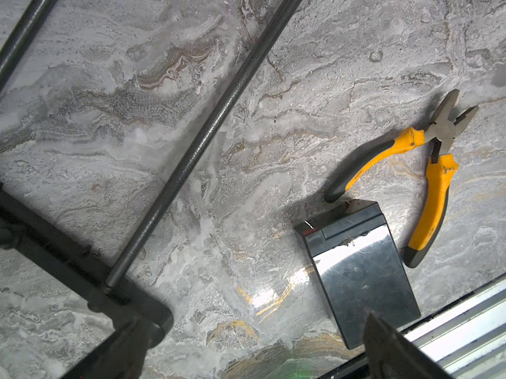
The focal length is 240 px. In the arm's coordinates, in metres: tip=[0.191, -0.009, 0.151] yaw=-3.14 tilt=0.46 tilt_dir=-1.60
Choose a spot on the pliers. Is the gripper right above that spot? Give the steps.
Pliers: at (443, 129)
Where the gripper would land: (255, 251)
Error right in the image ≈ 0.178 m
Error up in the image ≈ 0.110 m
Image right, in the arm's axes = (cos(yaw), sin(yaw)) = (cos(-3.14), sin(-3.14)) = (-1.000, -0.002)
Image up, in the arm's axes = (-sin(yaw), cos(yaw)) = (0.002, -1.000)
Move = error right * image right + error up * image up = 0.178 * (-1.000, -0.002) + 0.110 * (0.002, -1.000) = (-0.178, -0.110) m
New position = tip + move = (0.191, -0.009) + (-0.178, -0.110) = (0.013, -0.119) m
Length of the move = sqrt((-0.178)^2 + (-0.110)^2) = 0.209 m
Lined up (within 0.02 m)? 0.209 >= 0.02, so no
